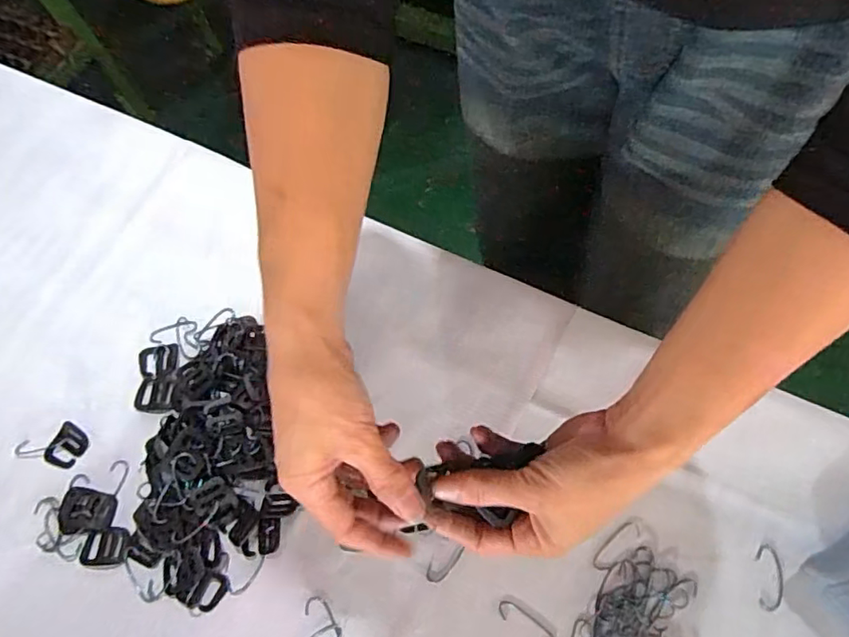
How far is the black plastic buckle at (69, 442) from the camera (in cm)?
42.1
